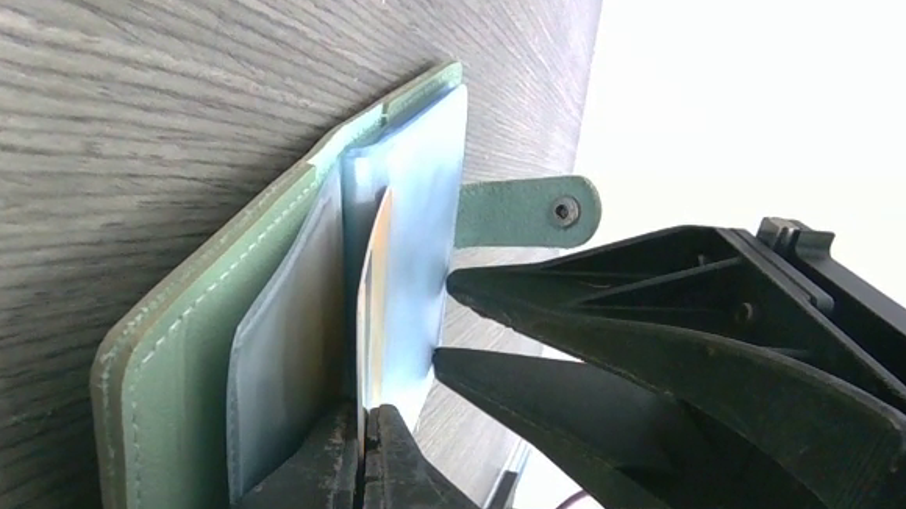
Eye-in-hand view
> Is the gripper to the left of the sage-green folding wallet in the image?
No.
